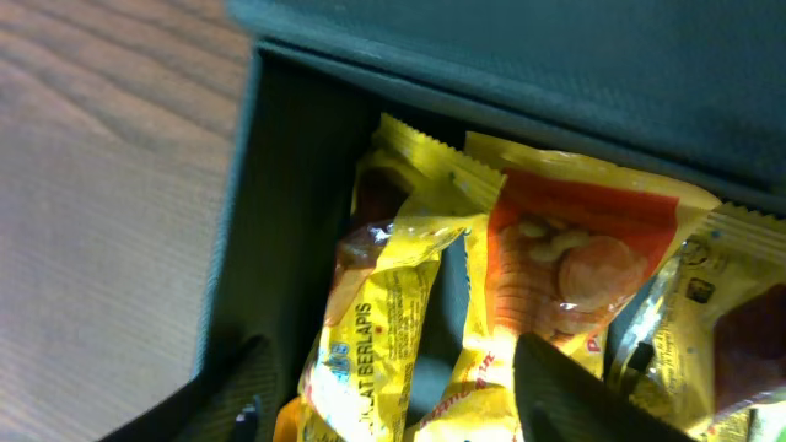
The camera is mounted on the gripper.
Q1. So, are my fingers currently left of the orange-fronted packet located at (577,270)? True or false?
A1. true

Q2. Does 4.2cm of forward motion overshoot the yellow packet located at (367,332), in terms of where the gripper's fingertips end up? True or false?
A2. true

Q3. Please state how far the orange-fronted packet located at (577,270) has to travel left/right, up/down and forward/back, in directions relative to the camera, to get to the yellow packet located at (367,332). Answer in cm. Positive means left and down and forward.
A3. 5.5, 1.9, 1.2

